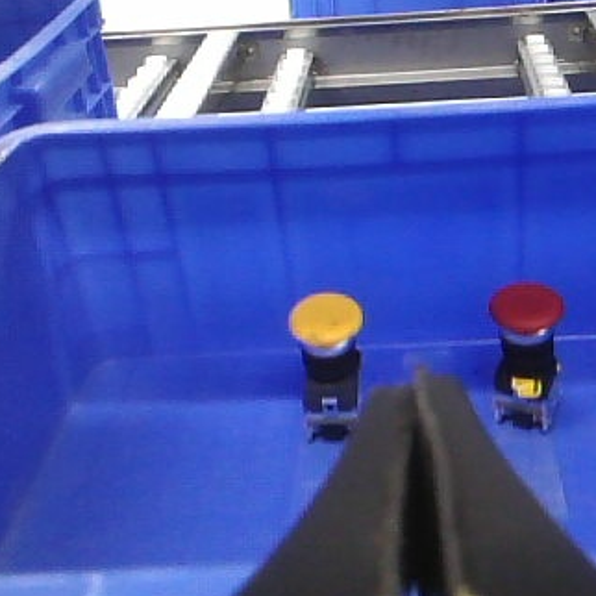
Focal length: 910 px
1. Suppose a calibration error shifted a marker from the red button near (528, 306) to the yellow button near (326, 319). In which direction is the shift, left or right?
left
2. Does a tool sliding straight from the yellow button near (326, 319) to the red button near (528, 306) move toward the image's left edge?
no
